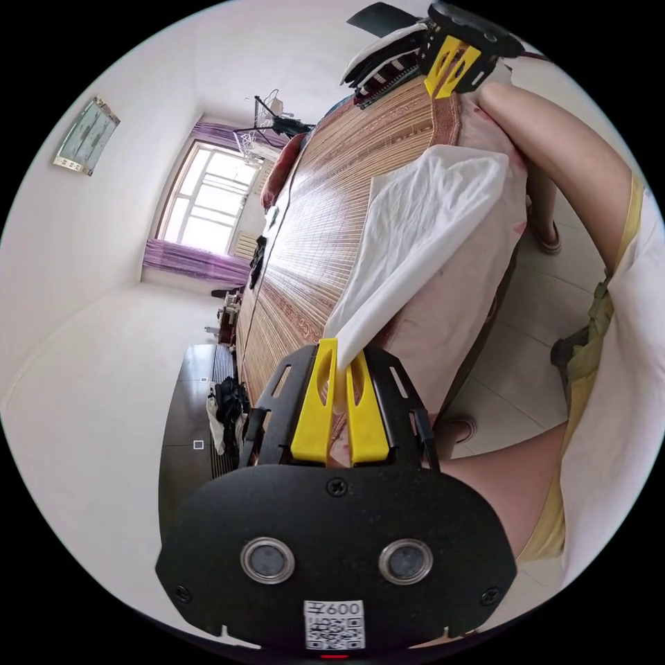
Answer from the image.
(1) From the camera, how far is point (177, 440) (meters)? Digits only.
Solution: 1.22
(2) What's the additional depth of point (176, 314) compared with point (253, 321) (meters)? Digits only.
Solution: 1.70
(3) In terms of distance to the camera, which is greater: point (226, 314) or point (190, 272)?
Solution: point (190, 272)
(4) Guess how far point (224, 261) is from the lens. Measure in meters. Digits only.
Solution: 4.30
